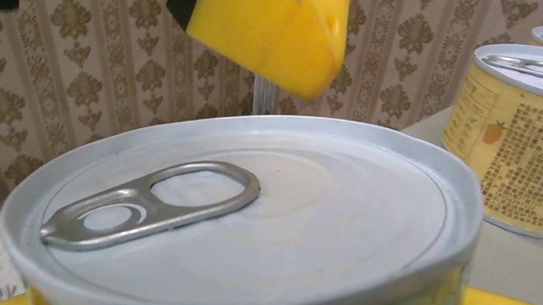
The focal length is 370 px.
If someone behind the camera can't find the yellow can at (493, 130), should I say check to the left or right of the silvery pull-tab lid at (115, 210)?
right
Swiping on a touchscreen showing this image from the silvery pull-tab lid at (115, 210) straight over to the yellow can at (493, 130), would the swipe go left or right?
right
